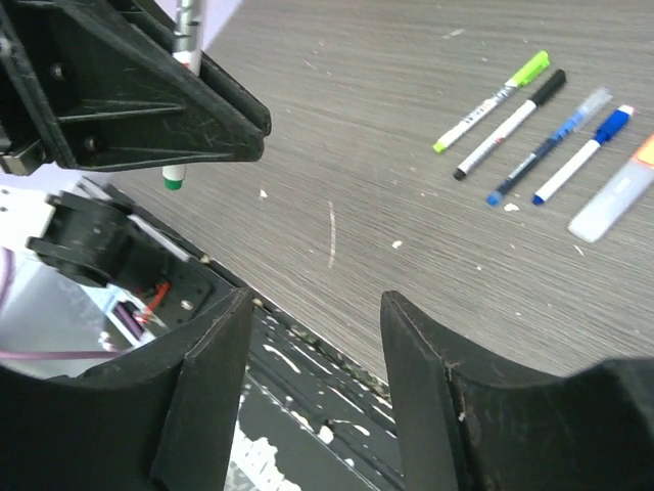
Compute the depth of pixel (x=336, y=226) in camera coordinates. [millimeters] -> approximately 429mm
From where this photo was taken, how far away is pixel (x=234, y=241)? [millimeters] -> approximately 484mm
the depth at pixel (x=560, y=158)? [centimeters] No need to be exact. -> approximately 35cm
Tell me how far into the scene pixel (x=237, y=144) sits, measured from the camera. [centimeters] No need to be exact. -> approximately 17cm
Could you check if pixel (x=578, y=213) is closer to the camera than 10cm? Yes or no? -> no
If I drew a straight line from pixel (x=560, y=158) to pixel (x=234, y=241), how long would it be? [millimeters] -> approximately 350mm
